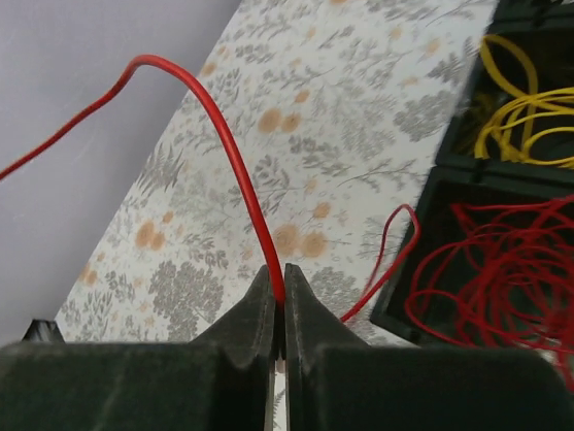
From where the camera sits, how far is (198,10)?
0.730 m

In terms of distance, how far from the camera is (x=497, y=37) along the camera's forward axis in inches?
11.61

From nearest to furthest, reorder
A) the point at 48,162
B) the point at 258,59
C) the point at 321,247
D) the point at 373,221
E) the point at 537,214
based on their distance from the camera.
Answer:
1. the point at 537,214
2. the point at 373,221
3. the point at 321,247
4. the point at 258,59
5. the point at 48,162

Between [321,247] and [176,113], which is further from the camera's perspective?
[176,113]

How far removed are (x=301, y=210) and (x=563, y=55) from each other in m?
0.269

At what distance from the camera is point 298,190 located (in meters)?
0.469

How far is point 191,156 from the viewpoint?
63.2cm

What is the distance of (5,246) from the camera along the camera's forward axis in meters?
0.663

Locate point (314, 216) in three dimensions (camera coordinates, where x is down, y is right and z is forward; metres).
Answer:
(0.001, 0.030, 0.440)

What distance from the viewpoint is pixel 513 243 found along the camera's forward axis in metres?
0.294

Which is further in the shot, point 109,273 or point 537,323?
point 109,273

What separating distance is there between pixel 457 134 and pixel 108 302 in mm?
552

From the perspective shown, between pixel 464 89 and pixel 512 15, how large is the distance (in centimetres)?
6.3

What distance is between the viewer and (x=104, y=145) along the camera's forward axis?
0.708 meters

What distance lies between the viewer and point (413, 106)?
41.7 cm

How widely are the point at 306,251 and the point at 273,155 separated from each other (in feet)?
0.490

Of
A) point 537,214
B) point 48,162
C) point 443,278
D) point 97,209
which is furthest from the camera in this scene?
point 97,209

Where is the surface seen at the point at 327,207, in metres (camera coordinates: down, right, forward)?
(-0.008, 0.043, 0.434)

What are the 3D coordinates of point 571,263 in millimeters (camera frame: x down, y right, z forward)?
(31, 183, 258)

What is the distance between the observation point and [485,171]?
26.6 cm

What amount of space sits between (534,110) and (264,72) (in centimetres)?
38.3

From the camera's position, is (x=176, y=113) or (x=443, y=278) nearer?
(x=443, y=278)

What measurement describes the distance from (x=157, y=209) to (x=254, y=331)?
58.5 cm
